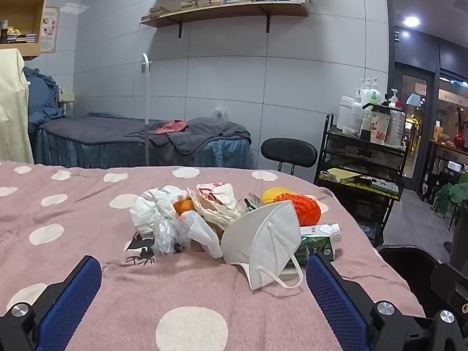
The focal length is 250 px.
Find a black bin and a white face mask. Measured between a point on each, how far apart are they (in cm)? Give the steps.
Black bin: at (407, 267), depth: about 44.1 cm
White face mask: at (262, 238), depth: about 28.1 cm
Difference in the image plane: about 44.0 cm
Depth difference = 44.1 - 28.1 = 16.0 cm
Straight-line distance = sqrt(difference in the image plane^2 + depth difference^2) = sqrt(44.0^2 + 16.0^2) = 46.8 cm
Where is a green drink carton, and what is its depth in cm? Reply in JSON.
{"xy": [318, 240], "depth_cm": 33.4}
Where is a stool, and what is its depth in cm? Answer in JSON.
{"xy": [289, 151], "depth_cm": 127.7}
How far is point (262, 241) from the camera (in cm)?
28.0
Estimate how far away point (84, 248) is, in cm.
35.8
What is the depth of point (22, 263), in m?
0.30
